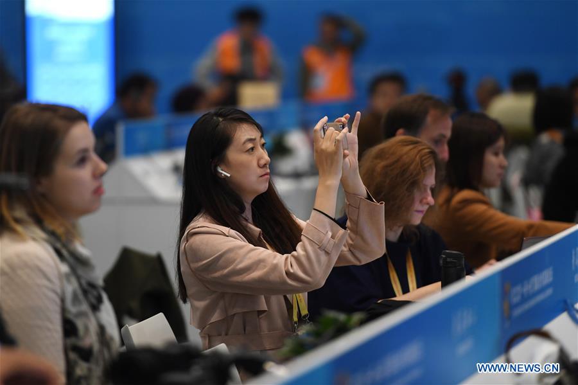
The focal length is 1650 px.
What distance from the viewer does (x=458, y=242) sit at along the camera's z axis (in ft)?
21.1

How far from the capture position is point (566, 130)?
31.8ft

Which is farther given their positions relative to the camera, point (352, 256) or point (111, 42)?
point (111, 42)

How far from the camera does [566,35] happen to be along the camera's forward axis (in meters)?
19.1

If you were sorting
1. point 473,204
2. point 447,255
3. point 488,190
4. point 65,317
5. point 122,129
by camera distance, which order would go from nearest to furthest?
point 65,317
point 447,255
point 473,204
point 488,190
point 122,129

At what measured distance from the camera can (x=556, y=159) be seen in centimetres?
1069

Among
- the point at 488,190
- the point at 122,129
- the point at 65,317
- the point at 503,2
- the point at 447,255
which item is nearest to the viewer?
the point at 65,317

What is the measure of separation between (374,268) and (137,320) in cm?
148

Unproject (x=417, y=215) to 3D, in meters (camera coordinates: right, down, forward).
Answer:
(0.40, 0.07, 5.13)

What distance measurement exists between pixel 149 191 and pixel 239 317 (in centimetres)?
602

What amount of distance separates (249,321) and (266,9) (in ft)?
57.4

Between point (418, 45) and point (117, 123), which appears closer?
point (117, 123)

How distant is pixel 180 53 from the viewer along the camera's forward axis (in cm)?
2261

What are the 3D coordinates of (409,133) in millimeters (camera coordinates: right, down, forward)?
(467, -229, 6398)

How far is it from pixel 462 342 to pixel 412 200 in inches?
60.3

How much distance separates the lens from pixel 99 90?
19.7 meters

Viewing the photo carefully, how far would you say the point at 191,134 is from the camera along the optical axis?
4.66 metres

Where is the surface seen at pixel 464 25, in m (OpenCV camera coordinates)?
(2.12, -2.02, 19.94)

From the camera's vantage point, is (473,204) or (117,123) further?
(117,123)

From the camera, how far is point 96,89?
64.0 feet

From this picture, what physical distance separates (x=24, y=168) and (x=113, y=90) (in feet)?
60.4

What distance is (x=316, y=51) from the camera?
2000cm

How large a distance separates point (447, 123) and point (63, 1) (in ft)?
39.3
